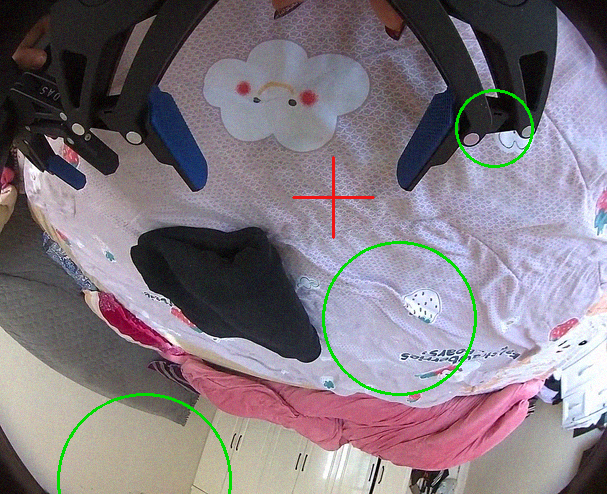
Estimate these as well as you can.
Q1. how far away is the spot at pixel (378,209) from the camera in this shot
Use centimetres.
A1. Approximately 16.1 cm.

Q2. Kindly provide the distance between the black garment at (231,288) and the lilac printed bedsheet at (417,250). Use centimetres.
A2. Approximately 16.4 cm.

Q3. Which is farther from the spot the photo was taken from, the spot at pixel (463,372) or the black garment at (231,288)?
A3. The spot at pixel (463,372).

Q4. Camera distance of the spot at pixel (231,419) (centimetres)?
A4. Approximately 219.2 cm.

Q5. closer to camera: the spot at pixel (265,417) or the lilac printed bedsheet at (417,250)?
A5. The lilac printed bedsheet at (417,250).

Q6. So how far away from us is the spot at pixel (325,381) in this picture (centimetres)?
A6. Approximately 60.1 cm.

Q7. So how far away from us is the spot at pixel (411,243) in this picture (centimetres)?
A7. Approximately 17.9 cm.

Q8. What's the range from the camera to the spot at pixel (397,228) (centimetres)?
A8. Approximately 17.0 cm.

